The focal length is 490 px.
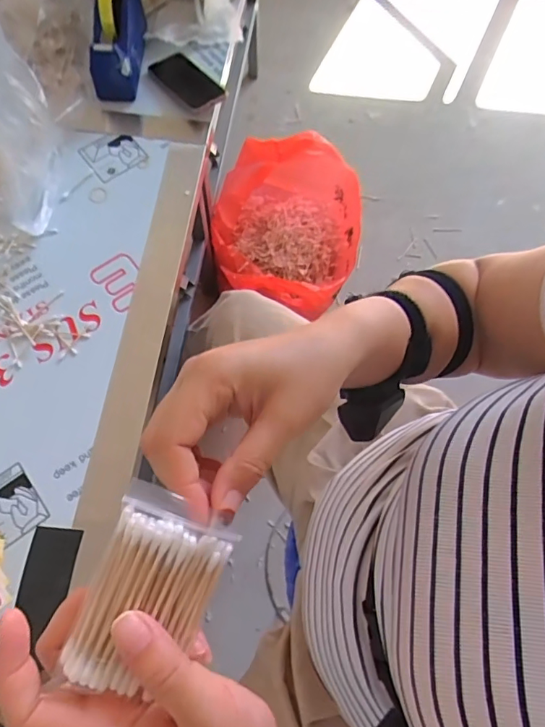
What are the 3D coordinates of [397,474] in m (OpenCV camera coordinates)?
(0.112, 0.100, 0.445)

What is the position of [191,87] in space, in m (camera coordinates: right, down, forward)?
(-0.171, -0.581, 1.048)

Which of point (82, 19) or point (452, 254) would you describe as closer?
point (82, 19)

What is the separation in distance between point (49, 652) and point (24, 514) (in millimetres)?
476

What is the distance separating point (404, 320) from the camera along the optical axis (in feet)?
1.13

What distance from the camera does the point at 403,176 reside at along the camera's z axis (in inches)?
60.88

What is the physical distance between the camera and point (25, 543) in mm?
626

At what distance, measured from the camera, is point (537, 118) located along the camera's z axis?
1.96 meters

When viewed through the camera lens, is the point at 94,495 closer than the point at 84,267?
Yes

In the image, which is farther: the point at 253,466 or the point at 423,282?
the point at 423,282

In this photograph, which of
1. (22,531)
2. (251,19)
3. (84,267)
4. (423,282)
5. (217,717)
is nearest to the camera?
(217,717)

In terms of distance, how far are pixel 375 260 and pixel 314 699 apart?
1.09 m

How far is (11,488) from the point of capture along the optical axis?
0.65m

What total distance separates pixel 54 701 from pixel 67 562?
45.5cm

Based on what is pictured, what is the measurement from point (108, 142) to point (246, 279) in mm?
345

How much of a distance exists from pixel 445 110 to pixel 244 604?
1682 mm

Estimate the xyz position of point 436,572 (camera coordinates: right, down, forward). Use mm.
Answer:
(88, 112, 265)

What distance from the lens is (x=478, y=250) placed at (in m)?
1.50

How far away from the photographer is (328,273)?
3.810ft

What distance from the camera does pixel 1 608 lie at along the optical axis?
59.7 cm

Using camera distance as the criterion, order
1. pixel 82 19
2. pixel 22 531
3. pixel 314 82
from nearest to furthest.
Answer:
pixel 22 531 < pixel 82 19 < pixel 314 82

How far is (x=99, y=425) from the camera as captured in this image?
2.225 ft

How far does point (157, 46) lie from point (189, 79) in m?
0.08
